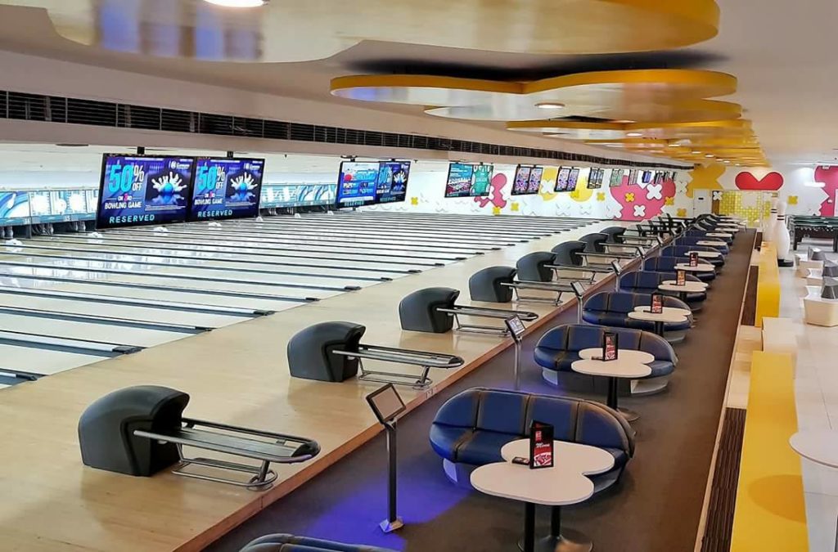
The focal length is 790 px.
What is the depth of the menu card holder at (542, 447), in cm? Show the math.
Edges: (541, 421), (540, 468)
Real size ~ 20.9 cm
Size in pixels = sqrt((541 - 540)**2 + (468 - 421)**2) = 47 px
Depth = focal length * real size / size in pixels = 790 * 20.9 / 47 = 351.3 cm
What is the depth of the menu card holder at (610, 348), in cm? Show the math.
Edges: (610, 331), (610, 360)
Real size ~ 20.3 cm
Size in pixels = 360 - 331 = 29 px
Depth = focal length * real size / size in pixels = 790 * 20.3 / 29 = 553.0 cm
